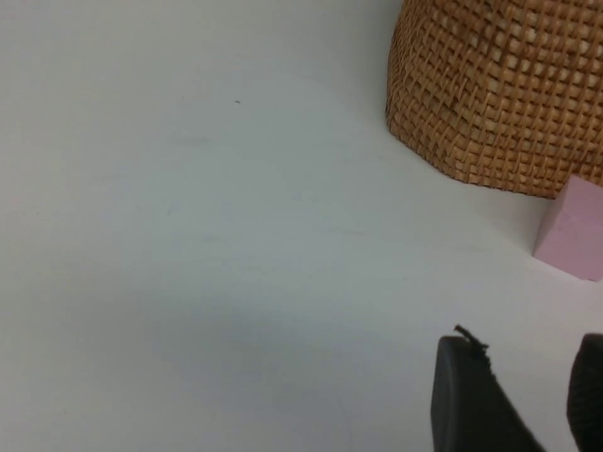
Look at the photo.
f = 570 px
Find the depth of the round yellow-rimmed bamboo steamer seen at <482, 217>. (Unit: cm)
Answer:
I'd need a view that shows the round yellow-rimmed bamboo steamer, and this one doesn't.
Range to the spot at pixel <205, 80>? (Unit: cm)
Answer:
Depth: 36.5 cm.
